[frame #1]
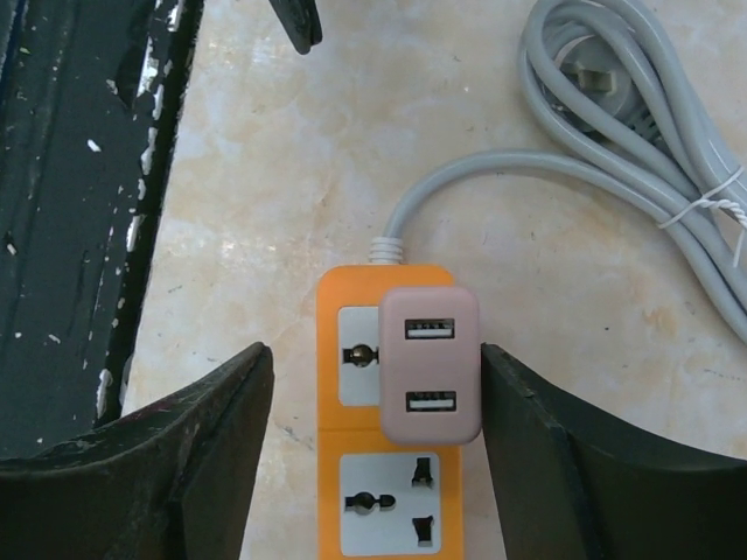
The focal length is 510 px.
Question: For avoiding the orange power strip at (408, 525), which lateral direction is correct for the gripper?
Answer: left

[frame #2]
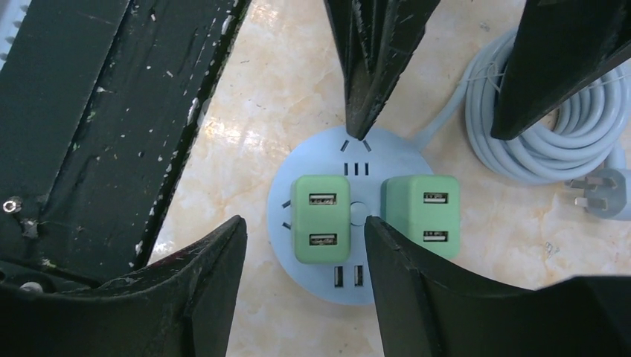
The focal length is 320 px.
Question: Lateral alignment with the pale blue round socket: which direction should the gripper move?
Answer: right

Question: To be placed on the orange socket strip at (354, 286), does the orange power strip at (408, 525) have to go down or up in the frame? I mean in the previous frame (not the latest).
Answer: up

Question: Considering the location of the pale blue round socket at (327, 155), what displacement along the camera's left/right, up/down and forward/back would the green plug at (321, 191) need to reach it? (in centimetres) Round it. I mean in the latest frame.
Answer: right: 0, up: 2 and forward: 5

